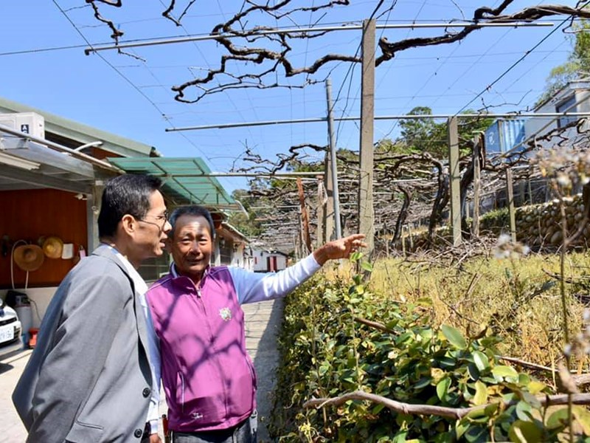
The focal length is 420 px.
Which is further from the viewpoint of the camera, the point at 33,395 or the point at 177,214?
the point at 177,214

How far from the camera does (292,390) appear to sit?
283 cm

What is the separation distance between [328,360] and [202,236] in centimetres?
88

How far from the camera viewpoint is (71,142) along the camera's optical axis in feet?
28.6

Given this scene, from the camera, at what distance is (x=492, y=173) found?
1266 cm

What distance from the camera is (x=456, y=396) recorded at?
3.46 feet

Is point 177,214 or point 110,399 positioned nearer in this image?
point 110,399

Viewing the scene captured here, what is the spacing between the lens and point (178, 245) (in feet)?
7.05

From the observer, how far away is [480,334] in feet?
3.77

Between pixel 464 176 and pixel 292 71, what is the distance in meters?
4.35

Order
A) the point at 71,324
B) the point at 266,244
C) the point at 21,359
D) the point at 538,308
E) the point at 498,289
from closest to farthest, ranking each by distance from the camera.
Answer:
the point at 71,324
the point at 538,308
the point at 498,289
the point at 21,359
the point at 266,244

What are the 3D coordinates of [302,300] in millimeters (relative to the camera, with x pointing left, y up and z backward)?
(-81, -813, -4301)

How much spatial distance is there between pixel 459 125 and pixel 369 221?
472 centimetres

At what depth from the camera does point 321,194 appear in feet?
30.2

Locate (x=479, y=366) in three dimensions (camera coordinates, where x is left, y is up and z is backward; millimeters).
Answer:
(-463, -364, -1039)

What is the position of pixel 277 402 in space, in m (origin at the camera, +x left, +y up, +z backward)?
(0.14, -1.44, -3.36)

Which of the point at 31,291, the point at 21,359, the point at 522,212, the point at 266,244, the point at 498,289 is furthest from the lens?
the point at 266,244

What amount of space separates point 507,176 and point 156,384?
975 centimetres

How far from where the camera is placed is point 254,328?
10.1m

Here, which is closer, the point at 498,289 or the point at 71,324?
the point at 71,324

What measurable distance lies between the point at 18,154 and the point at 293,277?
18.0 feet

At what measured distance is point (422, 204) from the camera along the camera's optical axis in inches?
654

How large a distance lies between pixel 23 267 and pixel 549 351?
9491mm
